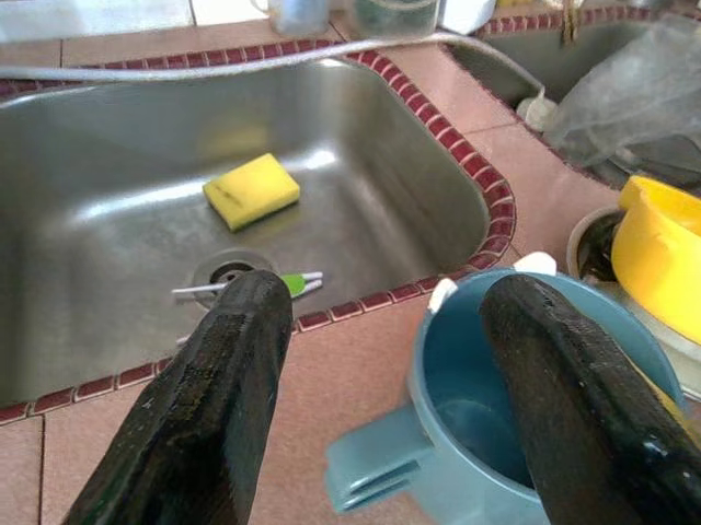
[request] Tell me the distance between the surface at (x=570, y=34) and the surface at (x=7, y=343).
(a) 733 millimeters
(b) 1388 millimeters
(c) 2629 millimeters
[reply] (a)
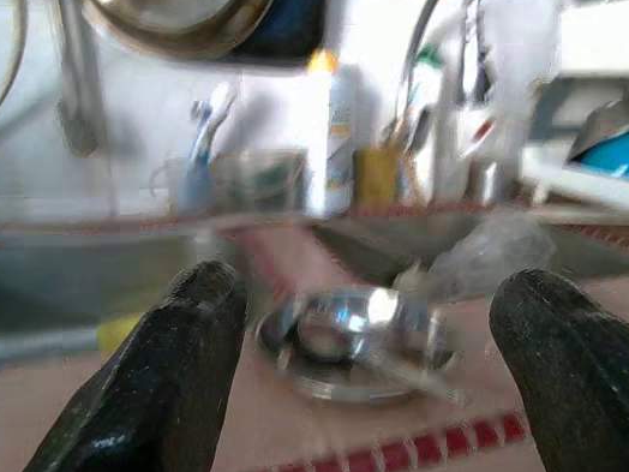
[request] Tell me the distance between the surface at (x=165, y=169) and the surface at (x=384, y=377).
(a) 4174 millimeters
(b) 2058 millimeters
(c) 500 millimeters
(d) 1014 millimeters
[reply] (c)
